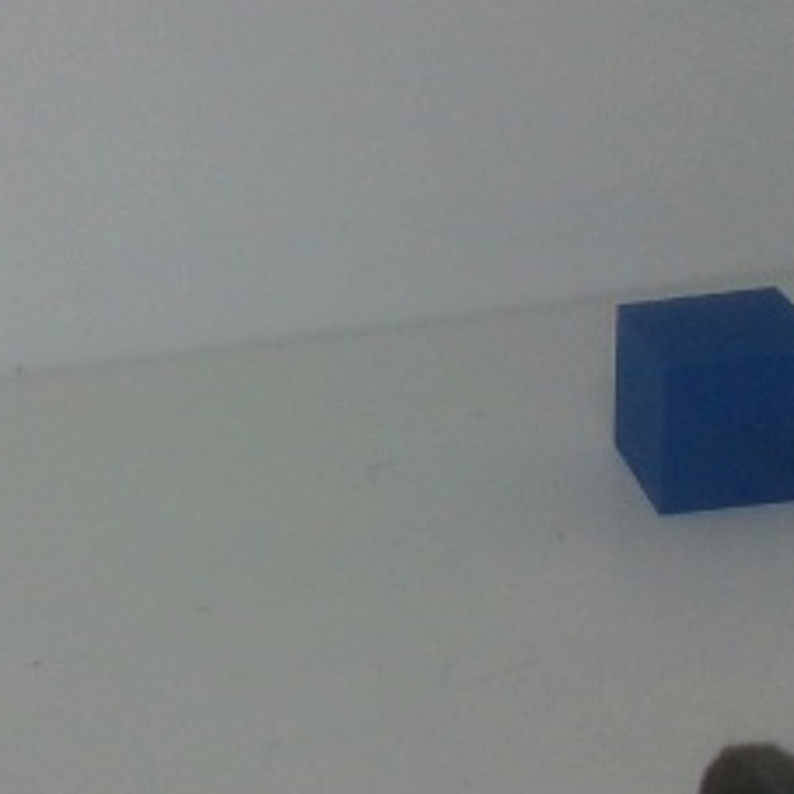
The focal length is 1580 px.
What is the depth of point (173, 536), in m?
0.528
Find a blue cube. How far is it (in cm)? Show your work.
Pixel: (722, 355)
Edge pixels: (715, 297), (737, 505)
Span in the image = sqrt((737 - 715)^2 + (505 - 297)^2) = 209 px
True span ≈ 6.8 cm
Distance = focal length * true span / span in the image = 1580 * 6.8 / 209 = 51.4 cm
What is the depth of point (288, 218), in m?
0.637
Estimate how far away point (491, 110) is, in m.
0.619
